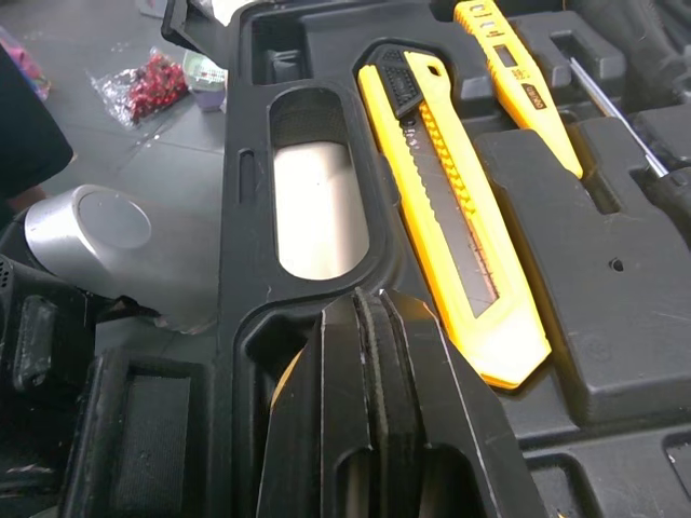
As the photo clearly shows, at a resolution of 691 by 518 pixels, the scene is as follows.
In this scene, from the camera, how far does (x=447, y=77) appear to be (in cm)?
17.0

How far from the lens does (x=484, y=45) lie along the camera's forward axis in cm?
17.5

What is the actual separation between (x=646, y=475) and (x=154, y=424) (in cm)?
10.6

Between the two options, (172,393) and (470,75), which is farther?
(470,75)

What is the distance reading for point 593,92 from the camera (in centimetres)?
15.9

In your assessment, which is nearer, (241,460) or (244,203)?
(241,460)

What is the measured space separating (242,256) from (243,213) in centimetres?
1.6

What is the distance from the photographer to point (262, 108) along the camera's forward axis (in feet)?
0.489

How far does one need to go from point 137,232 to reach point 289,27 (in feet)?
0.680

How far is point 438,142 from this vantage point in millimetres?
147

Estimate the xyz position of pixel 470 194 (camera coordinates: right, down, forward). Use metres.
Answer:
(0.038, -0.021, 0.133)

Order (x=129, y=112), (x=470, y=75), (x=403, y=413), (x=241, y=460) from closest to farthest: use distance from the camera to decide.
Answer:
(x=403, y=413)
(x=241, y=460)
(x=470, y=75)
(x=129, y=112)

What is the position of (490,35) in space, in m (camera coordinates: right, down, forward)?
(0.060, -0.096, 0.178)

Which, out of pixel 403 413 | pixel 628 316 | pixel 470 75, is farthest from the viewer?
pixel 470 75

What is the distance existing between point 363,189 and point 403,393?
0.077m

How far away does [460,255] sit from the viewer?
0.126 metres

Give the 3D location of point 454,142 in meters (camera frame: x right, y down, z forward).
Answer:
(0.036, -0.040, 0.144)

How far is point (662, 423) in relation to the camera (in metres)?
0.099

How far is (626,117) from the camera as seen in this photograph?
150mm

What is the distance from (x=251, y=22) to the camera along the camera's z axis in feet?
0.614

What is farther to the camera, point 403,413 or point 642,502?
point 642,502

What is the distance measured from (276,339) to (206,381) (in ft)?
0.067

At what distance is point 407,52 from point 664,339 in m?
0.137
